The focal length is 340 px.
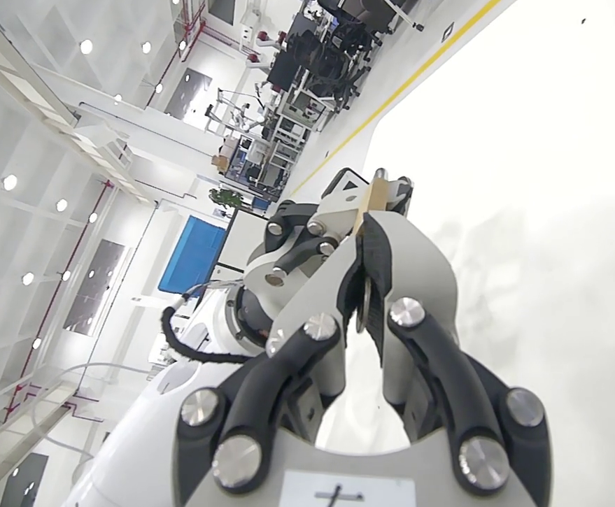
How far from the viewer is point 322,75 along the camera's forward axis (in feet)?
13.741

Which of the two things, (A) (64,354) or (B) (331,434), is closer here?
(B) (331,434)

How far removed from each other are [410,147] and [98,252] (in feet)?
22.204

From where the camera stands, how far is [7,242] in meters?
4.743

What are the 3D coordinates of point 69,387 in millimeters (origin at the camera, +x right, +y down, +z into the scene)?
(-3832, 2179, 5953)

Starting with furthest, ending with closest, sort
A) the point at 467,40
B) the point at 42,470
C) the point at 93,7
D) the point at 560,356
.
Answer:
the point at 42,470 > the point at 93,7 > the point at 467,40 > the point at 560,356

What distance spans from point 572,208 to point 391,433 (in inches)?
9.75

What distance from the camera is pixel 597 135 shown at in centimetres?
18.2

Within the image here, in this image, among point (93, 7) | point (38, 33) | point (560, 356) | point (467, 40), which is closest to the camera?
point (560, 356)

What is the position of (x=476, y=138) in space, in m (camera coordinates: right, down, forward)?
(0.169, -0.114, 0.303)

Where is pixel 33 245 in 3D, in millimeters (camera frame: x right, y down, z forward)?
(-3947, -127, 5273)

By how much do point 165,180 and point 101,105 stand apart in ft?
5.617

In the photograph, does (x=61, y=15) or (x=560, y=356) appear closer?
(x=560, y=356)

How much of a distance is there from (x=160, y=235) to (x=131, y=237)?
0.488 metres

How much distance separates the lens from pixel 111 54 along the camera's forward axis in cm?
503.6

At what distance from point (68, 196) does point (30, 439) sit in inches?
142.86

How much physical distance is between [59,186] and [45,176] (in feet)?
1.232

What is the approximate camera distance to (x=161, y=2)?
540.8 centimetres

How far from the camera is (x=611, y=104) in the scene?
6.92 inches

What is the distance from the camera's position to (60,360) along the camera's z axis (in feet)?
19.819

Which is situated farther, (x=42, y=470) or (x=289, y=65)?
(x=42, y=470)

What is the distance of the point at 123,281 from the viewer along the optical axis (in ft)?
20.151

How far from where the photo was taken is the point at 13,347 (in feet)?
18.190
